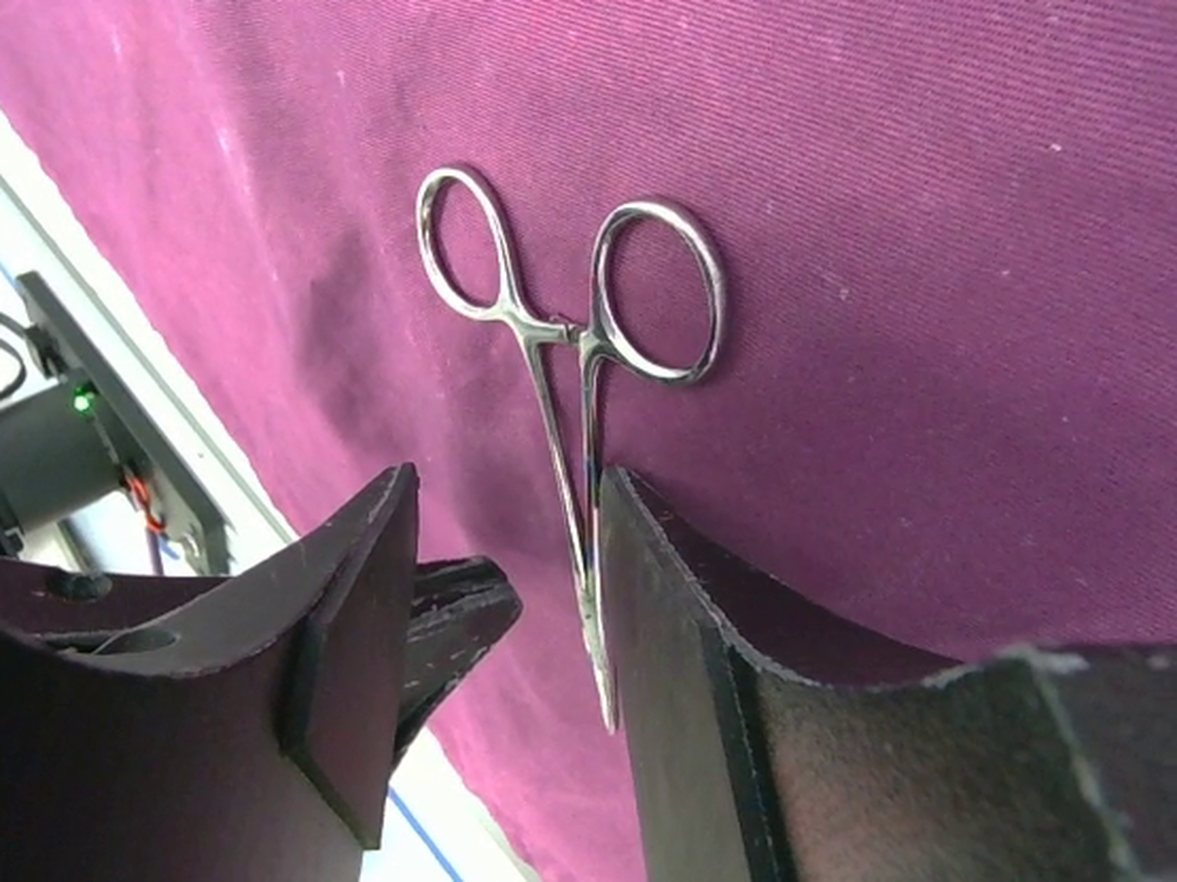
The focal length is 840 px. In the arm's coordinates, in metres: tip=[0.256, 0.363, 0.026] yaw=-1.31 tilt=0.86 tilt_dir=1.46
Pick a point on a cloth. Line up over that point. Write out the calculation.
Cloth: pixel (896, 75)
Spot straight below the gripper: (556, 456)
Error right in the picture ≈ 0.047 m
Error up in the picture ≈ 0.078 m
Picture right, in the arm's axes = (cos(yaw), sin(yaw)) = (cos(-1.31), sin(-1.31)) = (0.258, -0.966)
Picture up, in the arm's axes = (-sin(yaw), cos(yaw)) = (0.966, 0.258)
Move = error right × picture right + error up × picture up = 0.047 × (0.258, -0.966) + 0.078 × (0.966, 0.258) = (0.087, -0.025) m
Goal = tip + move = (0.256, 0.363) + (0.087, -0.025) = (0.343, 0.338) m
Distance to move = √(0.087² + (-0.025)²) = 0.091 m
Lined up before the move (within 0.02 m)? 0.091 ≥ 0.02, so no
